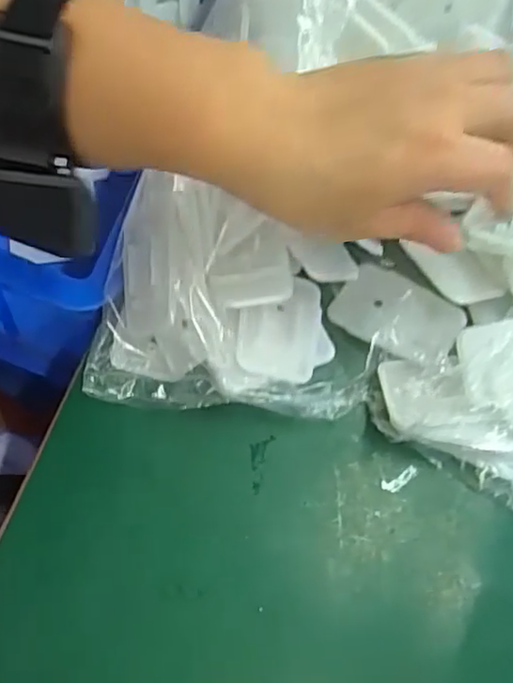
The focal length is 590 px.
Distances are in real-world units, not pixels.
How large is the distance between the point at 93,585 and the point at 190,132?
217mm

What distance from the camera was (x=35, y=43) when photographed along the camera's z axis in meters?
0.252

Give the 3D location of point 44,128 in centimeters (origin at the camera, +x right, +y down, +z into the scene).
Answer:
(-9.0, -8.3, 26.7)

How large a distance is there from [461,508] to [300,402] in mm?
105

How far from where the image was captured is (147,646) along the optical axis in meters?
0.278

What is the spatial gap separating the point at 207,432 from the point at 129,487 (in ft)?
0.174

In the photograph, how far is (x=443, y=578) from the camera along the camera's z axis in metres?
0.309

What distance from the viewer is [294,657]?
0.281 m

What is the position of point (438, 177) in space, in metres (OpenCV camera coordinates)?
(0.070, -0.058, 0.285)

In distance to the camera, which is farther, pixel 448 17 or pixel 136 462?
pixel 448 17

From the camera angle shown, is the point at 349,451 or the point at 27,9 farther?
the point at 349,451

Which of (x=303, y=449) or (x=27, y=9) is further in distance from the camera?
(x=303, y=449)

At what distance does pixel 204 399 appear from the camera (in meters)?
0.333

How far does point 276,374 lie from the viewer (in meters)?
0.323

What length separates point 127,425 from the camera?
0.316m

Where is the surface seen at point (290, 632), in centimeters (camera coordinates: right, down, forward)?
(2.0, 15.5, 28.6)

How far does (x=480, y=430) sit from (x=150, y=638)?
20.4cm

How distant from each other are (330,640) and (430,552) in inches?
2.86

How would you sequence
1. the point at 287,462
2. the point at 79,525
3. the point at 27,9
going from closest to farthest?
the point at 27,9 < the point at 79,525 < the point at 287,462

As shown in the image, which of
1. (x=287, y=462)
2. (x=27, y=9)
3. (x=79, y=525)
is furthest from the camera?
(x=287, y=462)

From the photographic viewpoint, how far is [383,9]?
37.4cm

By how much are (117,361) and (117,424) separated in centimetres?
3.7

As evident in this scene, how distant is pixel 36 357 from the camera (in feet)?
1.459
